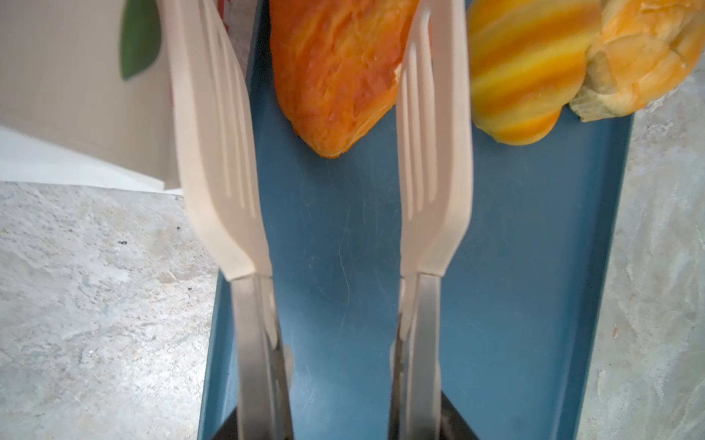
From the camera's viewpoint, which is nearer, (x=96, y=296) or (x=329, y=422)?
(x=96, y=296)

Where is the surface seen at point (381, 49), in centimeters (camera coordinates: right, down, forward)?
(1.4, -7.7, 12.9)

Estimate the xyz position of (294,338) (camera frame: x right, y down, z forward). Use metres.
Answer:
(-0.035, 0.067, 0.144)

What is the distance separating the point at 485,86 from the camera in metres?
0.150

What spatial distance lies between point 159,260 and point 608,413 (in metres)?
0.373

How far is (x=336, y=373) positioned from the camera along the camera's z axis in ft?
0.493

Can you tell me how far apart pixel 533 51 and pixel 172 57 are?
15.6 cm

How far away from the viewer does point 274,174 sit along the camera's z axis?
0.466 feet

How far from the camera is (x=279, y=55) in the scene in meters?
0.118

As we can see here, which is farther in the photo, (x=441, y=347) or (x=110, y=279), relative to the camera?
(x=441, y=347)

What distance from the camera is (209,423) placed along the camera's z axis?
0.128 meters

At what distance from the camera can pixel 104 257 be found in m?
0.123

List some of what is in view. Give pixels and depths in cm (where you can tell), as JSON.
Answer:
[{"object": "striped roll", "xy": [526, 66], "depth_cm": 13.7}, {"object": "blue tray", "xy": [343, 305], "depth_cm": 15.1}, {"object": "reddish-brown triangular loaf", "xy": [333, 73], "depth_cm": 12.0}, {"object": "knobbly bun", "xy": [643, 55]}]

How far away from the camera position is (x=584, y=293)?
0.204m

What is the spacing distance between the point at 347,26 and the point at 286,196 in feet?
0.267

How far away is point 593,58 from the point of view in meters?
0.158

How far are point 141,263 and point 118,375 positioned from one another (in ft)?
0.194
